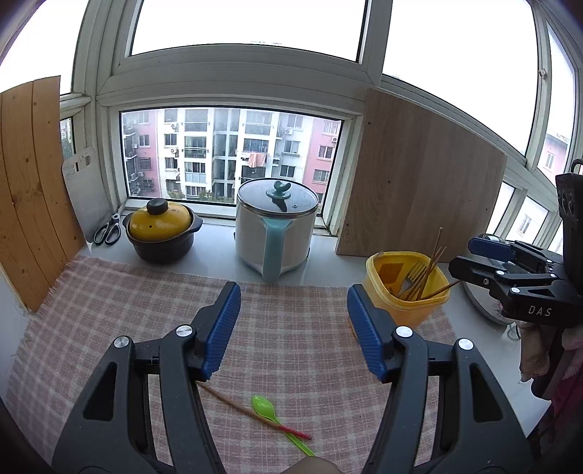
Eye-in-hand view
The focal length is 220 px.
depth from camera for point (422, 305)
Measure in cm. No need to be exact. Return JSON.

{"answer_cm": 26}

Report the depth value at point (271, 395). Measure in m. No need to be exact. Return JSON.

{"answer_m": 0.26}

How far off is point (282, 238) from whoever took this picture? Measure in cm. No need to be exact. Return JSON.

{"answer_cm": 38}

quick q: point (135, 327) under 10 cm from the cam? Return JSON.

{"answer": false}

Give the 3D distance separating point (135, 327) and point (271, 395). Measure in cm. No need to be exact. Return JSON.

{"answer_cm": 25}

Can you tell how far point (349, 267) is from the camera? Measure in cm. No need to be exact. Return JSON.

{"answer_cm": 53}

